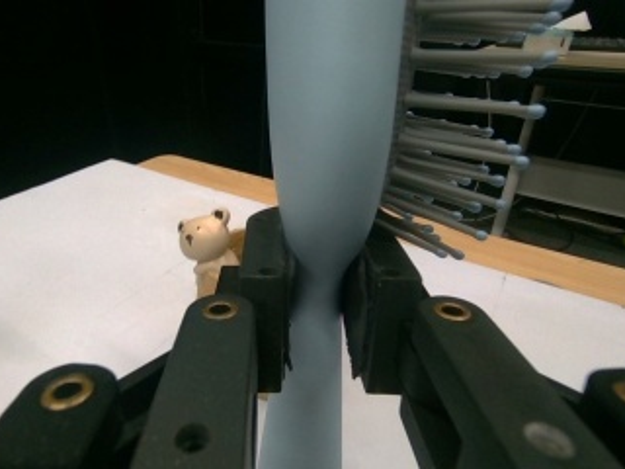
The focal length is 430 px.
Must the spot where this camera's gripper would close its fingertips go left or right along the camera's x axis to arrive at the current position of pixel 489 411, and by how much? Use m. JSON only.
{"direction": "right", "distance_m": 0.021}

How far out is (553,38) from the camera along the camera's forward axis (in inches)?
42.06

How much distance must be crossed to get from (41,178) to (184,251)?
3.770ft

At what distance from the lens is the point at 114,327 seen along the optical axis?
290 millimetres

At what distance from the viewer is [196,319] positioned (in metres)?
0.07

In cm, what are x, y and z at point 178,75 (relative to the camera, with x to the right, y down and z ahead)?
(-43.9, -52.1, 135.4)

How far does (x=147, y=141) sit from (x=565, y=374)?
4.601ft

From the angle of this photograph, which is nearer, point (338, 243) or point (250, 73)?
point (338, 243)

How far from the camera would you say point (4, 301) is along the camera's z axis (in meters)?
0.31

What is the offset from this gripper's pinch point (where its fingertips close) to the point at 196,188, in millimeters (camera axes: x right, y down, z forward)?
(-139, -61, 387)

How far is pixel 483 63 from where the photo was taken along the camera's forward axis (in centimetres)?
8.9

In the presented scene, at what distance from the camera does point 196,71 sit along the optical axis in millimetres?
1353

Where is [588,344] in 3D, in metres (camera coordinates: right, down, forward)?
(0.182, 0.073, 0.295)

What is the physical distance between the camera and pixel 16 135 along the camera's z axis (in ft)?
3.38

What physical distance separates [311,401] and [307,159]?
5.4cm

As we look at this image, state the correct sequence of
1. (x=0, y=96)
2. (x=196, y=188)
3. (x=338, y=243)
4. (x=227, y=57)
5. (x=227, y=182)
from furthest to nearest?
1. (x=227, y=57)
2. (x=0, y=96)
3. (x=227, y=182)
4. (x=196, y=188)
5. (x=338, y=243)

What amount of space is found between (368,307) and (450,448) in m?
0.03

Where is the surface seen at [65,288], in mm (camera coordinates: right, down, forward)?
(-199, 43, 326)

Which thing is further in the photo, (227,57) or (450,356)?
(227,57)

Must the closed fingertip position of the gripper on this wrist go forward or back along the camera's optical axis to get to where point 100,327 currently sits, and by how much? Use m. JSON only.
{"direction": "forward", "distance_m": 0.177}

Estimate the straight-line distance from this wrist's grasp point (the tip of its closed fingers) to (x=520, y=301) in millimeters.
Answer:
275

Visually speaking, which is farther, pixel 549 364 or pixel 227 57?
pixel 227 57

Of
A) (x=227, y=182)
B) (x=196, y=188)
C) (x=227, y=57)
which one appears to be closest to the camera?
(x=196, y=188)

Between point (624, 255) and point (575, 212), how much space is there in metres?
0.25

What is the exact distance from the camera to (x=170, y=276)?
1.133ft

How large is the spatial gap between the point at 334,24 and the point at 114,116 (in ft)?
4.58

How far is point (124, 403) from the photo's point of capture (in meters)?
0.06
